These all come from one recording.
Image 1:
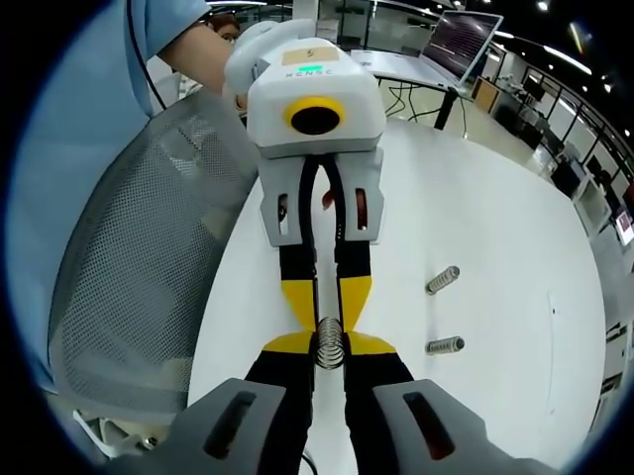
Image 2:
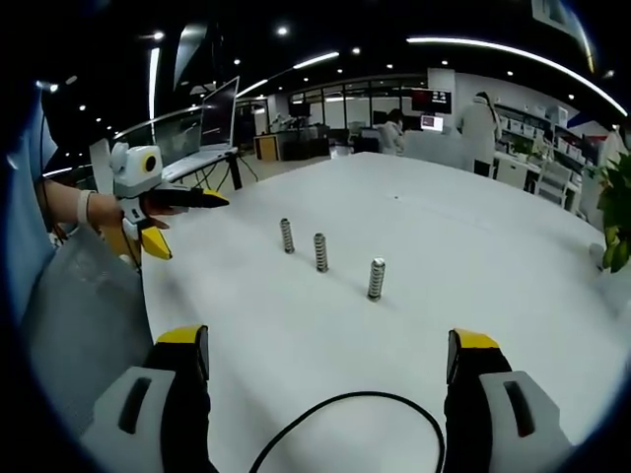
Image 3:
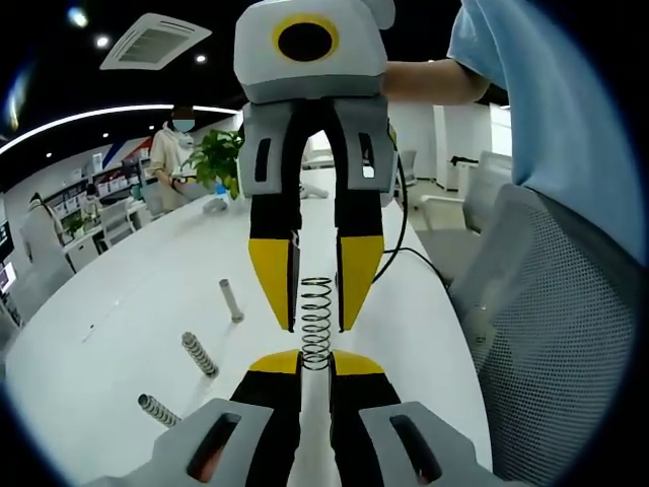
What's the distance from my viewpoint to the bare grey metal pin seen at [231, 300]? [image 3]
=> 23.5 cm
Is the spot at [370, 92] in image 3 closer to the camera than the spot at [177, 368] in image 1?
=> yes
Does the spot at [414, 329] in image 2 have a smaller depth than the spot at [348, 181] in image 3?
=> no
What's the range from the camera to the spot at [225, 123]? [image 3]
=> 474.2 cm
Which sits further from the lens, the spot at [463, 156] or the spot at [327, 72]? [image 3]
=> the spot at [463, 156]
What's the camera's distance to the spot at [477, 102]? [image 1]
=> 294.4 cm
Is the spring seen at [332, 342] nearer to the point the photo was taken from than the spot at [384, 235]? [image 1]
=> yes
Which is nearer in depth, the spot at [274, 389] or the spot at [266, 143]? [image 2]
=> the spot at [274, 389]
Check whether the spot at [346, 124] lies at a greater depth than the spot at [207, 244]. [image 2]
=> yes
